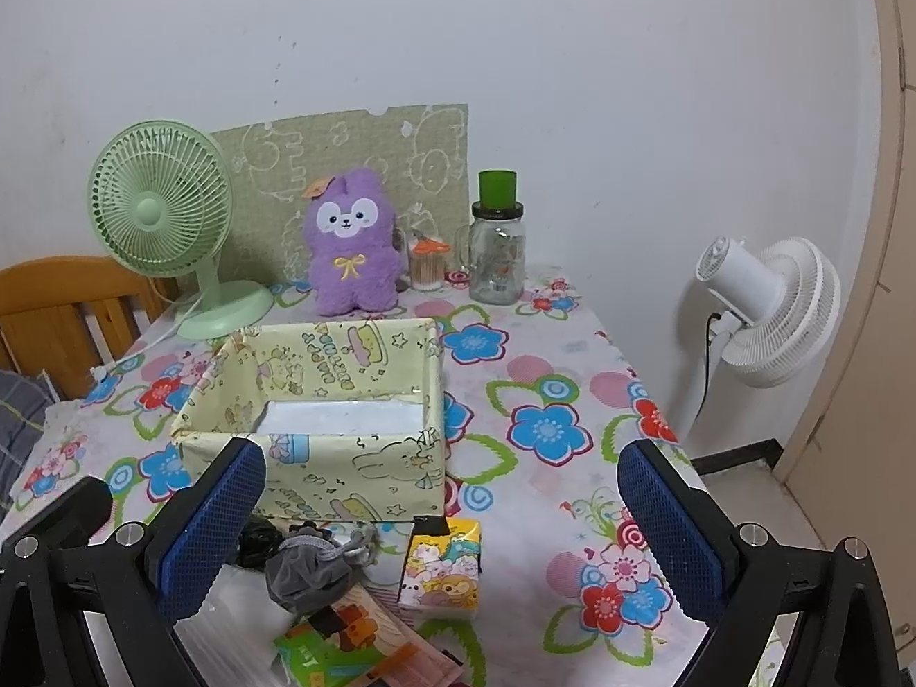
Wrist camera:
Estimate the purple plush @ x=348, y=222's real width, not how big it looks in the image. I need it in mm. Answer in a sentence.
The purple plush @ x=348, y=222 measures 123 mm across.
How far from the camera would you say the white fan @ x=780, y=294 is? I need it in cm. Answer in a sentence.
Relative to the camera, the white fan @ x=780, y=294 sits at a depth of 55.3 cm.
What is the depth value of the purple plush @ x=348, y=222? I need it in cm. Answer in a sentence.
Looking through the camera, the purple plush @ x=348, y=222 is about 58.8 cm away.
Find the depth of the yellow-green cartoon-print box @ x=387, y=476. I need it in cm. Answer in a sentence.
The estimated depth of the yellow-green cartoon-print box @ x=387, y=476 from the camera is 27.0 cm.
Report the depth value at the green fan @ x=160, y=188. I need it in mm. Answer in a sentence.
The green fan @ x=160, y=188 has a depth from the camera of 418 mm.
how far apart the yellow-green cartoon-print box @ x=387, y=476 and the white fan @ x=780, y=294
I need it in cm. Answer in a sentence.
The segment joining the yellow-green cartoon-print box @ x=387, y=476 and the white fan @ x=780, y=294 has a length of 68.9 cm.
